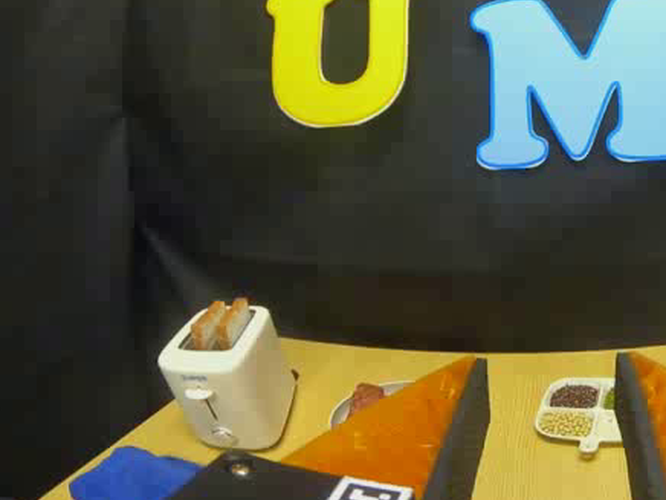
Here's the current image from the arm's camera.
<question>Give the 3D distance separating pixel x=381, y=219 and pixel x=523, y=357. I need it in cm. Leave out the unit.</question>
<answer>35.4</answer>
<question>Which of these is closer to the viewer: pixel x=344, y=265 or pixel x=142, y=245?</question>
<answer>pixel x=344, y=265</answer>
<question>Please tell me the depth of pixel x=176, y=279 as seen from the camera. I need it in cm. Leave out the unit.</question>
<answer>112.5</answer>
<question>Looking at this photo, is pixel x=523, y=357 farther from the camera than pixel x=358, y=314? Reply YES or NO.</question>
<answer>NO</answer>
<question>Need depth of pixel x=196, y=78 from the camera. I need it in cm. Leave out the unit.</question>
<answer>93.4</answer>
